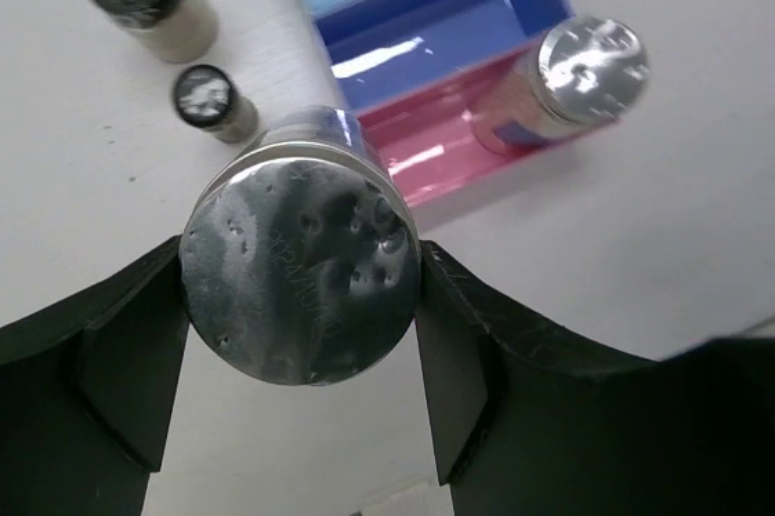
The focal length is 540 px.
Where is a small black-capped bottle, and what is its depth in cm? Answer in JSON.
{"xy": [209, 101], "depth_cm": 34.5}
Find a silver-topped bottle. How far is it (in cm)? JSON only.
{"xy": [583, 77], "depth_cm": 28.5}
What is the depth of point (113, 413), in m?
0.093
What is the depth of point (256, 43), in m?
0.450
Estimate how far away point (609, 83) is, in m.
0.285
